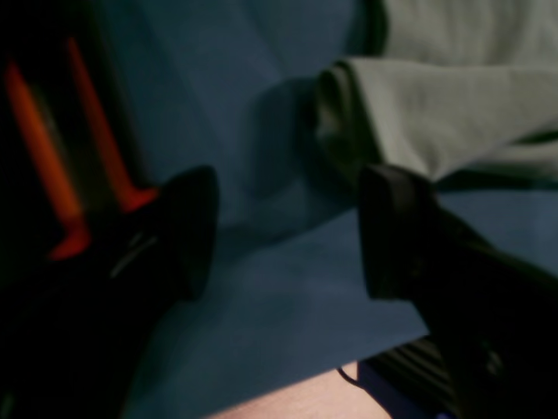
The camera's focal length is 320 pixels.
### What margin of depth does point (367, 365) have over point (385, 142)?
Approx. 0.269 m

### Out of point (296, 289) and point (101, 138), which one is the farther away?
Point (296, 289)

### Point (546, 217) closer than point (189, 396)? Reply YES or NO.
NO

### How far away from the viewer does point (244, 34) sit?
Approx. 0.120 m

